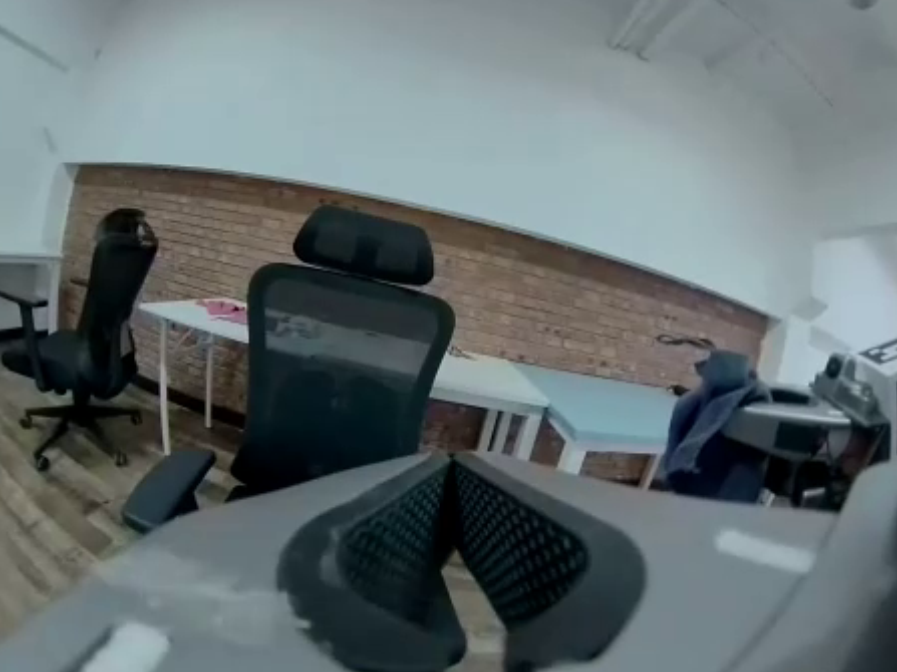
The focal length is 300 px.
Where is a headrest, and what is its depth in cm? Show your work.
Pixel: (354, 243)
Endpoints: (301, 230), (432, 261)
Size in pixels = sqrt((432 - 301)^2 + (261 - 230)^2) = 135 px
Physical size ≈ 32.8 cm
Distance = focal length * physical size / size in pixels = 300 * 32.8 / 135 = 72.9 cm
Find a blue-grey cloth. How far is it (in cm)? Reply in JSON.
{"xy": [701, 420], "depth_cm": 16.9}
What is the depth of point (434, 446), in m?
1.568
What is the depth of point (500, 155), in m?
1.363
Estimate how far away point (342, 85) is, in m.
1.285
